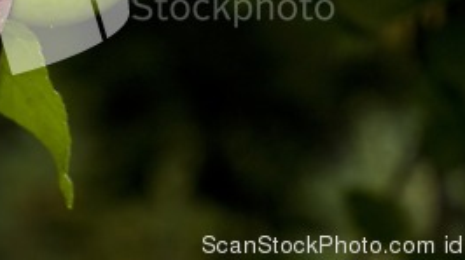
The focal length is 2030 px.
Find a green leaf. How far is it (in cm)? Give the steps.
Pixel: (34, 100)
Edge pixels: (4, 27), (70, 206)
Apparent size = sqrt((70 - 4)**2 + (206 - 27)**2) = 191 px
True size ~ 5.3 cm
Distance = focal length * true size / apparent size = 2030 * 5.3 / 191 = 56.3 cm
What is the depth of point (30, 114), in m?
0.56
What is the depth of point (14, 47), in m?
0.55
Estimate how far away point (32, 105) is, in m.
0.56
